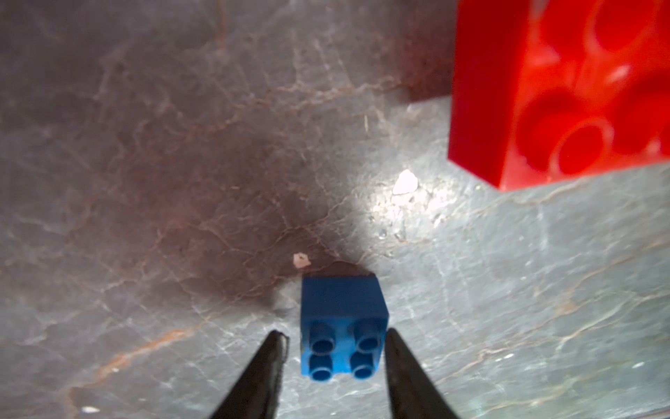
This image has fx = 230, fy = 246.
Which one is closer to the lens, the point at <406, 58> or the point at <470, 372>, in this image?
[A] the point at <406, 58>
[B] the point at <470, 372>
[A]
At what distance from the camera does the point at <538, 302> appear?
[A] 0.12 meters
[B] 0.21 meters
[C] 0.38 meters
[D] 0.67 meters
[A]
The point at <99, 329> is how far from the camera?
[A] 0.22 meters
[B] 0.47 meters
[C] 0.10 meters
[C]
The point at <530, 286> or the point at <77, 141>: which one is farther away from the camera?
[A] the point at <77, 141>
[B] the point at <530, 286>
[B]
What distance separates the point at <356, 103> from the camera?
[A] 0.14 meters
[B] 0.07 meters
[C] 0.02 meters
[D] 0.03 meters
[B]
